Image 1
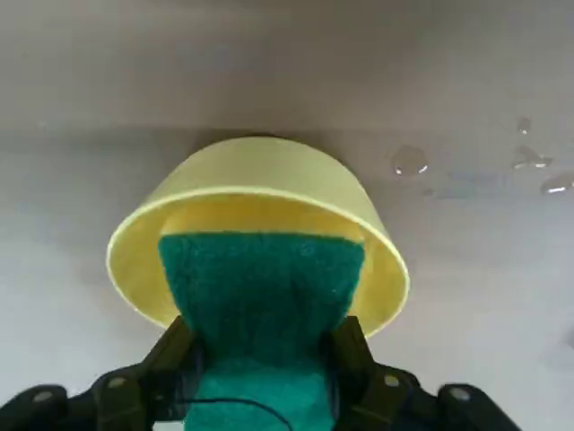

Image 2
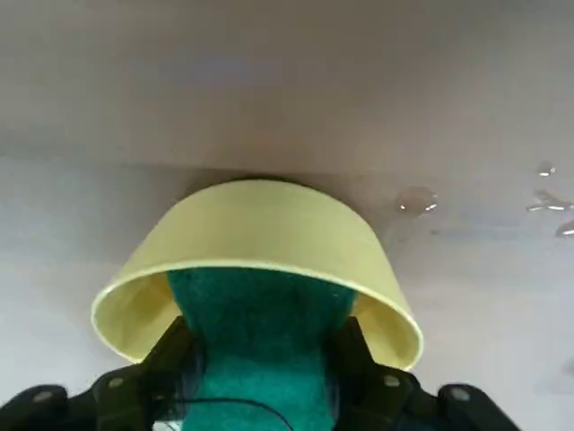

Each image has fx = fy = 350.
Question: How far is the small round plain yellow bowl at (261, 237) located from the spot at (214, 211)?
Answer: Best guess: 2.1 centimeters.

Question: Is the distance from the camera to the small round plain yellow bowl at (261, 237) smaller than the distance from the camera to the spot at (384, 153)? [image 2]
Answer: yes

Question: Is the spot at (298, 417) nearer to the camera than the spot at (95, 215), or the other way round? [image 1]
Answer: The spot at (298, 417) sits closer.

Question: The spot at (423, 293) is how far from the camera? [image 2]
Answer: I'd say 17.9 centimeters.

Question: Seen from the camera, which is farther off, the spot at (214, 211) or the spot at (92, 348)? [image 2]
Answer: The spot at (92, 348) is the farther one.

